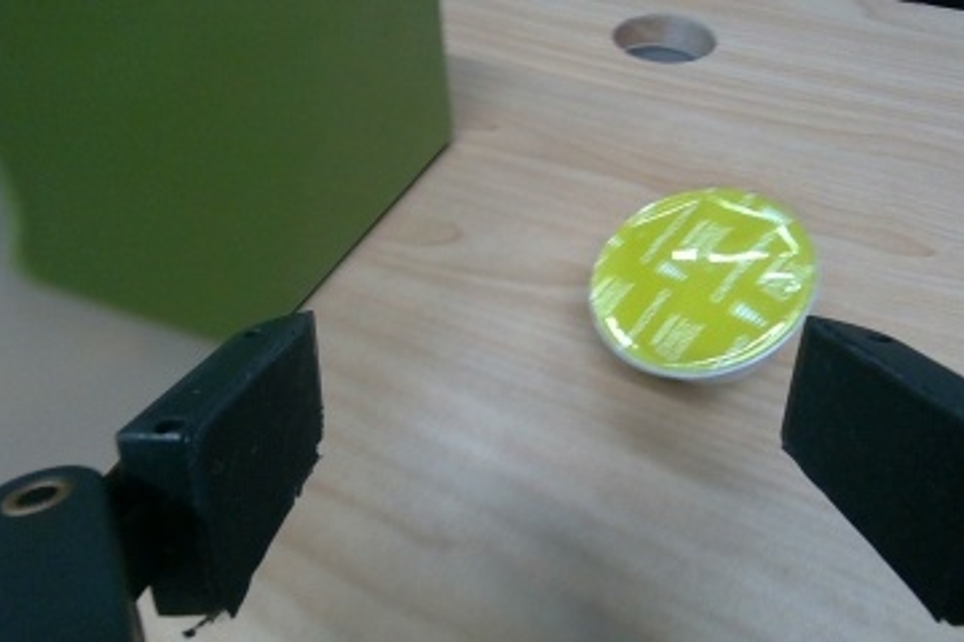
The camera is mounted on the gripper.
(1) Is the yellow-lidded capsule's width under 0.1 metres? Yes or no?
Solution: yes
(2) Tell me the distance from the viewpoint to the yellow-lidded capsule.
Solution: 0.159 metres from the camera.
